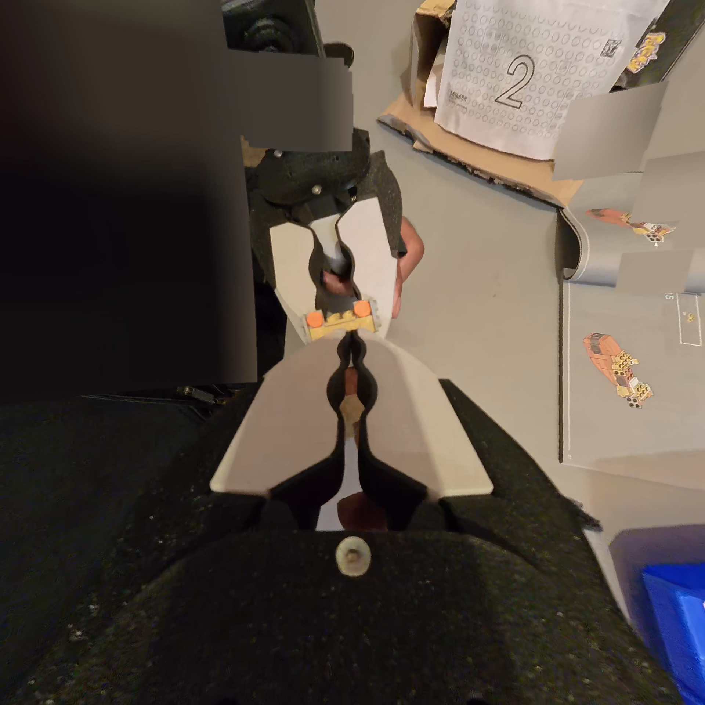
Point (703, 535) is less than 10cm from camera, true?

no

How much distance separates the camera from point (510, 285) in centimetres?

31.5

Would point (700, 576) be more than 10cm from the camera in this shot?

yes

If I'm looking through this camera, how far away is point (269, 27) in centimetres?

12.1

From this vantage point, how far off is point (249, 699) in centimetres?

3.6

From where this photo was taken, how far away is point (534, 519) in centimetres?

5.9

